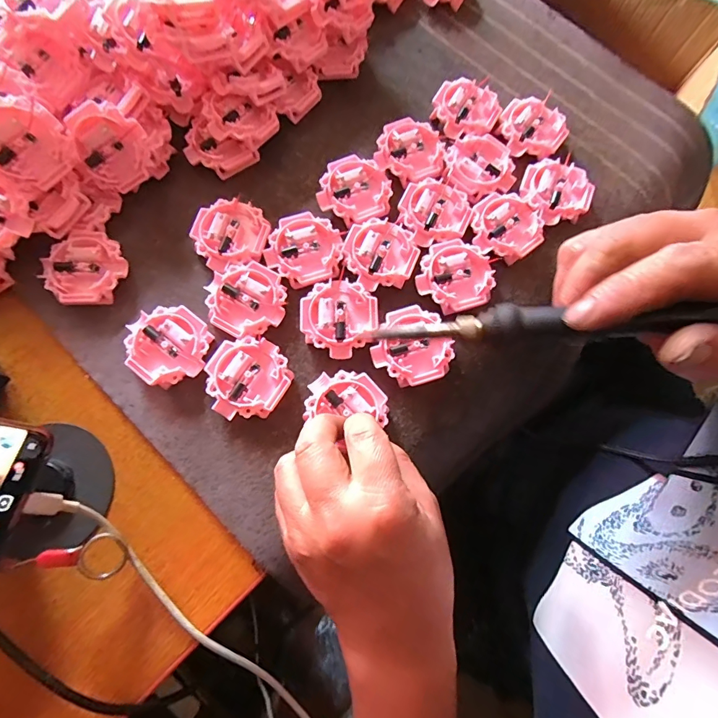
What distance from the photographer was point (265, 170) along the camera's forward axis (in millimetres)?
318

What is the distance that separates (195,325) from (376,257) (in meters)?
0.13

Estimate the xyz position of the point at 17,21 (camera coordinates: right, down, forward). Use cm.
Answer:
(-22.0, -21.7, 26.1)

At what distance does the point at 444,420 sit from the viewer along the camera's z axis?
0.28 metres

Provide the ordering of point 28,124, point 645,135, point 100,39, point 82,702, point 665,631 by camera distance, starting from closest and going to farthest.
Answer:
point 665,631 < point 82,702 < point 28,124 < point 100,39 < point 645,135

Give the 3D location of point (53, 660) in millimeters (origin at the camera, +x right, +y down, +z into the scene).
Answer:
(-180, 178, 238)

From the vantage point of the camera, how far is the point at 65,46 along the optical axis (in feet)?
0.90

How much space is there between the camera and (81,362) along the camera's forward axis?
278mm

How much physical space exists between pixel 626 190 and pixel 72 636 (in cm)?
49.9

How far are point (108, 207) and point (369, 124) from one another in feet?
0.69

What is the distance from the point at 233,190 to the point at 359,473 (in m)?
0.24

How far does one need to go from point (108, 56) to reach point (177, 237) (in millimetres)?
129

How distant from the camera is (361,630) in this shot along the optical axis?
0.654ft

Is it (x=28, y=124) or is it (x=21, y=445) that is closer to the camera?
(x=21, y=445)

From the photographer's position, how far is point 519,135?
321mm

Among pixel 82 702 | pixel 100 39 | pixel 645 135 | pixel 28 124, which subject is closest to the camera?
pixel 82 702

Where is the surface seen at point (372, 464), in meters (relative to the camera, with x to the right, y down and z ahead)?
(0.007, 0.052, 0.199)

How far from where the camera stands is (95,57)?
281 millimetres

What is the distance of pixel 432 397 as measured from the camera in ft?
0.93

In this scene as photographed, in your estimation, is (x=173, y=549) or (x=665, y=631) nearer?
(x=665, y=631)

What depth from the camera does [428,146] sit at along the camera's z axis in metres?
0.32

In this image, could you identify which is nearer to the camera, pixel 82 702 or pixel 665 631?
pixel 665 631

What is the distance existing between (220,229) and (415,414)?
18.9 cm
